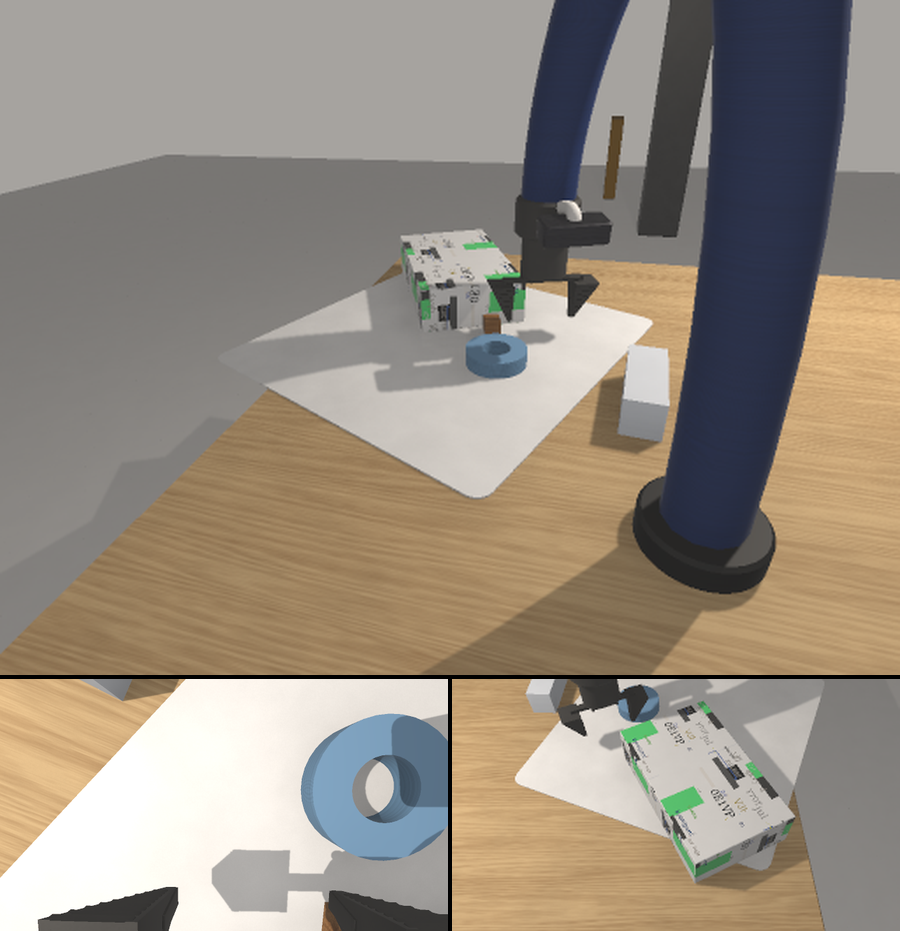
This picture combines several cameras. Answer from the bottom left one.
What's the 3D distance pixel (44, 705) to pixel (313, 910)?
I get 18.8cm.
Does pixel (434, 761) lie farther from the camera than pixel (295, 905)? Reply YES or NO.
NO
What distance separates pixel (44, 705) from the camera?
Looks like 13.4cm.
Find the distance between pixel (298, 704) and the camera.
Close to 13.1cm.
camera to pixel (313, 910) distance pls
I'd estimate 14.3cm.
